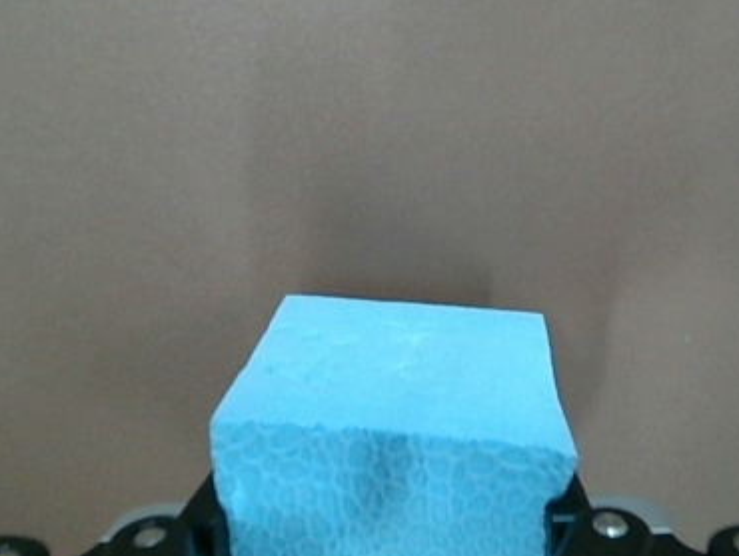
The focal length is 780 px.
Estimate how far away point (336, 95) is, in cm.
17.8
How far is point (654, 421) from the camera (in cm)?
19.3
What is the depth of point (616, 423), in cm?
19.3
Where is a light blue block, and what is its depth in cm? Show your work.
Pixel: (394, 449)
Edge pixels: (214, 473), (572, 473)
Apparent span = 572 - 214 = 358 px
Physical span ≈ 5.6 cm
Distance from the camera = focal length · physical span / apparent span = 780 · 5.6 / 358 = 12.2 cm
